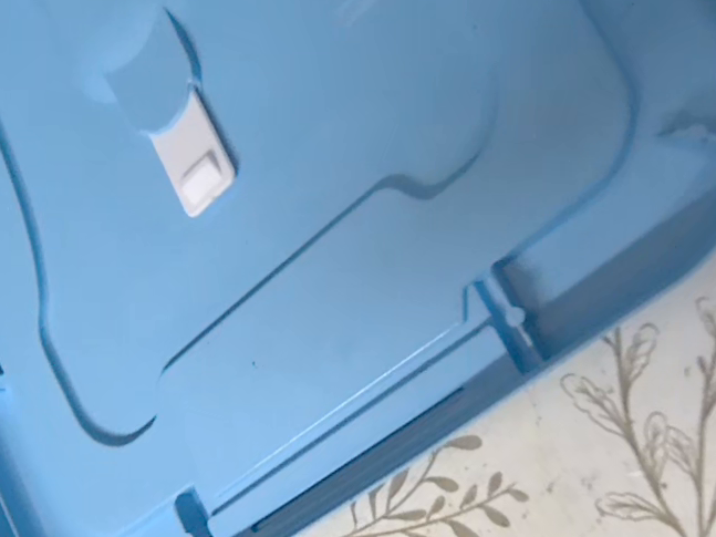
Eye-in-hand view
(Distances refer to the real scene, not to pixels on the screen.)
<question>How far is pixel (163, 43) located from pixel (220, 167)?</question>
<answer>38 millimeters</answer>
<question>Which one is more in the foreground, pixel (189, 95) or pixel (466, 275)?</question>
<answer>pixel (466, 275)</answer>
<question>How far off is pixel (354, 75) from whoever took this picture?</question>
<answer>192 millimeters</answer>
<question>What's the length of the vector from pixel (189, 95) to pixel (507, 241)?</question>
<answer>98 millimeters</answer>
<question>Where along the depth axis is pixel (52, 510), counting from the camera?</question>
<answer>235 millimeters</answer>
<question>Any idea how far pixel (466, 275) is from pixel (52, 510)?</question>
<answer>156 millimeters</answer>
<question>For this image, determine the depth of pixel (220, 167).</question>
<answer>208 millimeters</answer>
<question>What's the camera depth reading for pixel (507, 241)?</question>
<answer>171 millimeters</answer>
